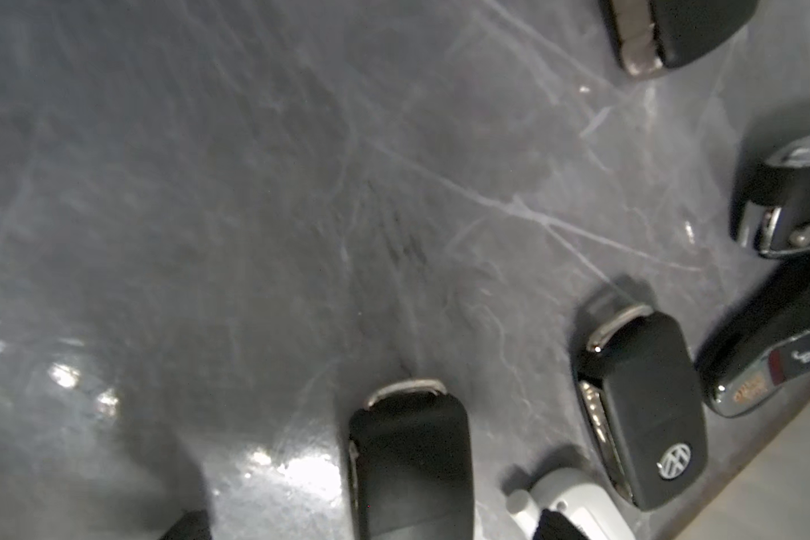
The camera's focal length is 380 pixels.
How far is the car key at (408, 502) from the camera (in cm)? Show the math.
Physical size ≈ 3.4 cm
Endpoints: (350, 509), (474, 496)
Size in the image = √((474 - 350)² + (509 - 496)²) = 125 px
Distance = focal length × physical size / size in the image = 380 × 3.4 / 125 = 10.3 cm
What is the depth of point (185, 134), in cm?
8.0
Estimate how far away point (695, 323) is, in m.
0.137
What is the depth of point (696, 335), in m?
0.139
